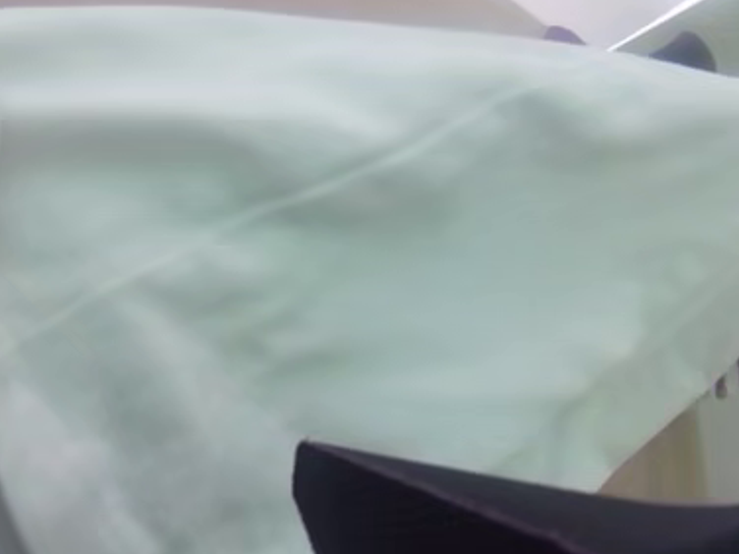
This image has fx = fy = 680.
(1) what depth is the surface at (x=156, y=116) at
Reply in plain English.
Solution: The estimated depth of the surface at (x=156, y=116) from the camera is 16.7 cm.
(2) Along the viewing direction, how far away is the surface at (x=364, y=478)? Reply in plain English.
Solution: From the lens, the surface at (x=364, y=478) is about 9.2 cm away.
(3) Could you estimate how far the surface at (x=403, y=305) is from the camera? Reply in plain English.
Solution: The z-distance from the camera to the surface at (x=403, y=305) is 21.8 cm.
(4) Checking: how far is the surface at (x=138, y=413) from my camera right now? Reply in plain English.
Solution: In this image, the depth of the surface at (x=138, y=413) is roughly 15.9 cm.
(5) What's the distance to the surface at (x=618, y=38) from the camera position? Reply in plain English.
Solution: From the lens, the surface at (x=618, y=38) is about 109.0 cm away.
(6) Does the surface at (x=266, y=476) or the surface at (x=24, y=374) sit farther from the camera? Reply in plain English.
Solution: When the surface at (x=266, y=476) and the surface at (x=24, y=374) are compared by camera distance, the farther is the surface at (x=266, y=476).
